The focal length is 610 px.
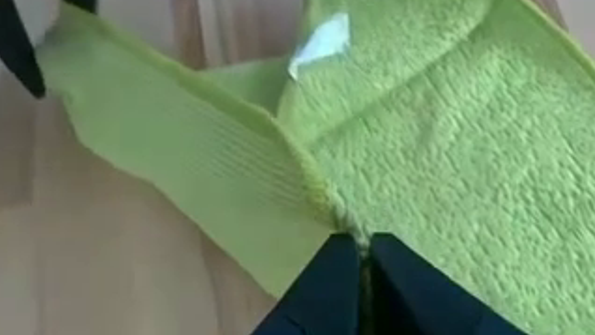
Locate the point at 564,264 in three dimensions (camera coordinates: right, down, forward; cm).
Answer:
(10.4, 3.8, 23.6)

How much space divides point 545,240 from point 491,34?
0.097 meters

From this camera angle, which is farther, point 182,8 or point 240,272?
point 182,8

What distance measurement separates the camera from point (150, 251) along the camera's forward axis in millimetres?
275

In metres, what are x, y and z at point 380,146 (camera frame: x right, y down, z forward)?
(0.036, -0.009, 0.264)

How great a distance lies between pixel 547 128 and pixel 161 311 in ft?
0.603

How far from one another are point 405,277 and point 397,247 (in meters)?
0.014

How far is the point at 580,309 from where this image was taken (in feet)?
0.750

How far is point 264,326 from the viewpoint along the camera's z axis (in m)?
0.071

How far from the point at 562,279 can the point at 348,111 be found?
111mm

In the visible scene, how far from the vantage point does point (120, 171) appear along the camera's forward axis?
0.292 m

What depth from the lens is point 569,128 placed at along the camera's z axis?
0.257 metres

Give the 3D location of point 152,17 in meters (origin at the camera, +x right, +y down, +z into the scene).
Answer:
(-0.077, -0.080, 0.322)

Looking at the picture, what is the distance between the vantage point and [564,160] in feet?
0.828

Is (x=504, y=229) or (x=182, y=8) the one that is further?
(x=182, y=8)

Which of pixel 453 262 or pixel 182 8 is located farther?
pixel 182 8

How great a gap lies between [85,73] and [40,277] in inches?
3.82

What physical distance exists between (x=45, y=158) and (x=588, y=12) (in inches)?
10.70

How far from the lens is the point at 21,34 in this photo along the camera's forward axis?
0.246 meters

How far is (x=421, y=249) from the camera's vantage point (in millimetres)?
245

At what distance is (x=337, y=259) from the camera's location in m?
0.093
